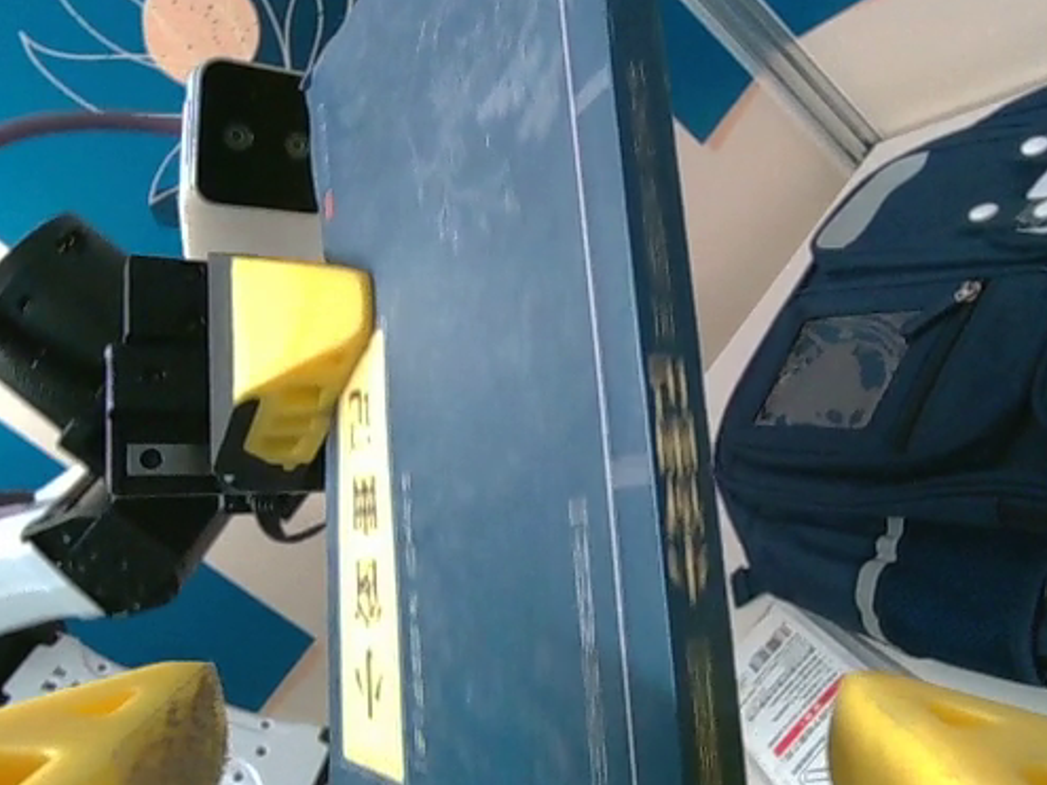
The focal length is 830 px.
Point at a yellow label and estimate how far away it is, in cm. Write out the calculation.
Pixel: (373, 557)
Opposite edges: (358, 363), (373, 771)
Span in pixels = √((373 − 358)² + (771 − 363)²) = 408 px
True span ≈ 8.7 cm
Distance from the camera = focal length × true span ÷ span in pixels = 830 × 8.7 ÷ 408 = 17.7 cm
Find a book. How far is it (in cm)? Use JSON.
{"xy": [500, 430], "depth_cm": 13.1}
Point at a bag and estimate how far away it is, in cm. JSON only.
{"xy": [986, 367], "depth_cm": 36.0}
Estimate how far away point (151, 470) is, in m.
0.232
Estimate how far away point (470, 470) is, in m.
0.139
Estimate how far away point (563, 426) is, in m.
0.115
